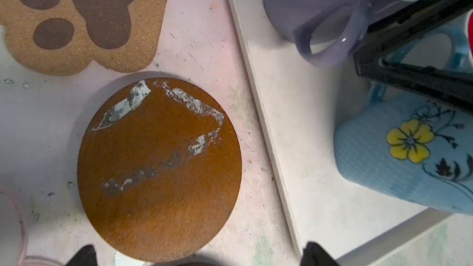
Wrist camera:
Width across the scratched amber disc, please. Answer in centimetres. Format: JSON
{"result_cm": 10.8}
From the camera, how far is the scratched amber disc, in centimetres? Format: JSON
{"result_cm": 17.6}
